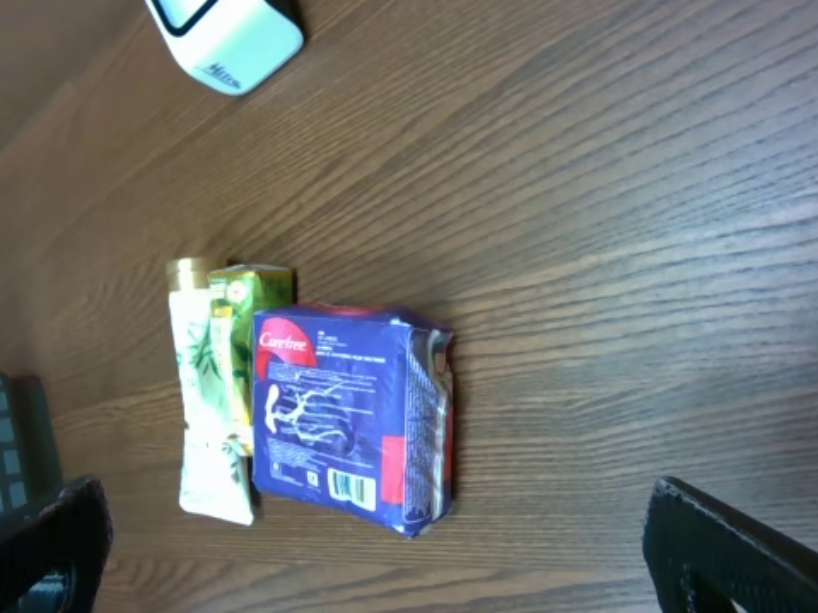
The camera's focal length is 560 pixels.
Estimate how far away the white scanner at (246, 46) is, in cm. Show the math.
True size ≈ 9.7 cm
Opposite edges: (169, 46), (301, 46)
Size in the image = 301 - 169 = 132 px
Distance = focal length × true size / size in the image = 560 × 9.7 / 132 = 41.2 cm
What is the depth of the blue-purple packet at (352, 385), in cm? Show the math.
True size ≈ 11.7 cm
Opposite edges: (352, 308), (352, 513)
Size in the image = 513 - 308 = 205 px
Distance = focal length × true size / size in the image = 560 × 11.7 / 205 = 32.0 cm
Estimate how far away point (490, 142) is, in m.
0.328
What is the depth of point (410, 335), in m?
0.297
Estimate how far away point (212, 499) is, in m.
0.447
